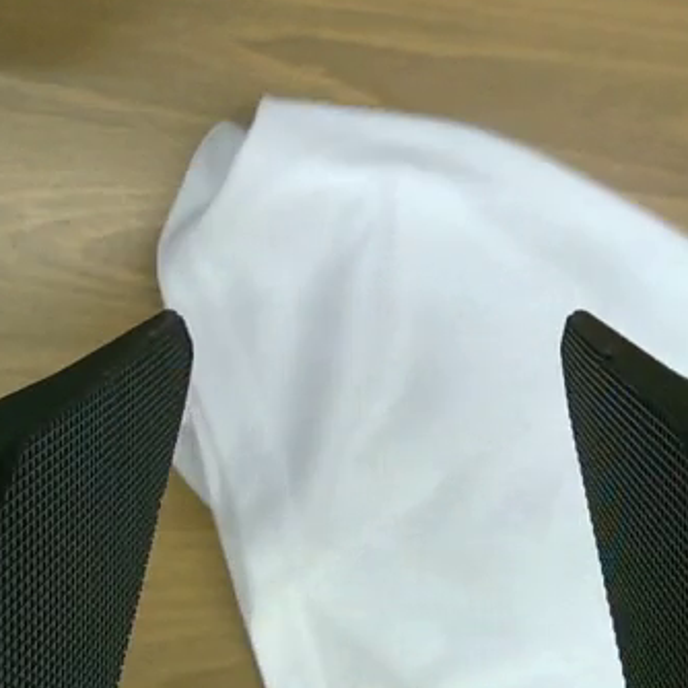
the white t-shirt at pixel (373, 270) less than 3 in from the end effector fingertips No.
